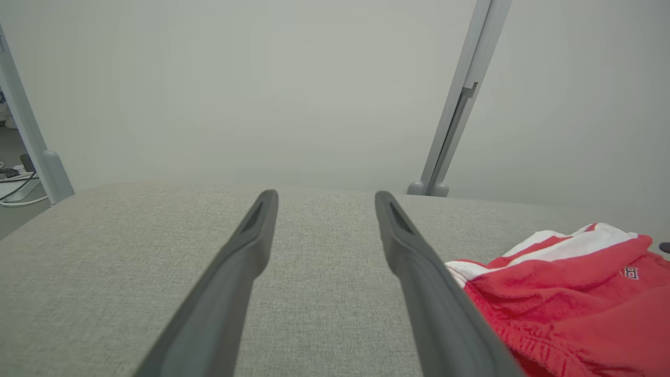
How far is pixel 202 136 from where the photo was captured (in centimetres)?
61.5

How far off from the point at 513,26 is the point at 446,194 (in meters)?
0.404

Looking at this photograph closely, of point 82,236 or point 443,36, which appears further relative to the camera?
point 443,36

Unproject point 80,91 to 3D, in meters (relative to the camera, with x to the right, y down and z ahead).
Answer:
(-0.577, -0.205, 0.557)

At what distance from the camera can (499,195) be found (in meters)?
0.710

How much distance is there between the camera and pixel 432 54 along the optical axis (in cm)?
53.4

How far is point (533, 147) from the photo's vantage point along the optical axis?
639 millimetres

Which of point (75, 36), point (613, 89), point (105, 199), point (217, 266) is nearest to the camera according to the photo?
point (217, 266)

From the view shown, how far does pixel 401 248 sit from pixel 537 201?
851 millimetres

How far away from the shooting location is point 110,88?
0.557 m

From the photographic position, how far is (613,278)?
21.8 centimetres

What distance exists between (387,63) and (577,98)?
0.460 m

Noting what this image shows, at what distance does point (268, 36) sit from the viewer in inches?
20.27

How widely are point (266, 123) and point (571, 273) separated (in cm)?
57.3

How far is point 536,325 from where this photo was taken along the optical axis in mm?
164

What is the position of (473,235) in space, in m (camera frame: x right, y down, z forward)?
(0.165, 0.064, 0.304)

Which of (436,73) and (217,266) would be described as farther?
(436,73)

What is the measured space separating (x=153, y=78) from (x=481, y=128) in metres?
0.757

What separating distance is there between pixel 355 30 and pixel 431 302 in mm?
560

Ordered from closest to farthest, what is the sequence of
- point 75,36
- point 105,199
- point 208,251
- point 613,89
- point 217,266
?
point 217,266 → point 208,251 → point 105,199 → point 75,36 → point 613,89

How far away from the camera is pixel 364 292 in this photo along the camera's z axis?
0.216 metres

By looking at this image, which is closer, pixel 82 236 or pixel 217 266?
pixel 217 266

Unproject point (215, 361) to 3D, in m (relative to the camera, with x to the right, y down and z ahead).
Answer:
(-0.025, 0.038, 0.053)
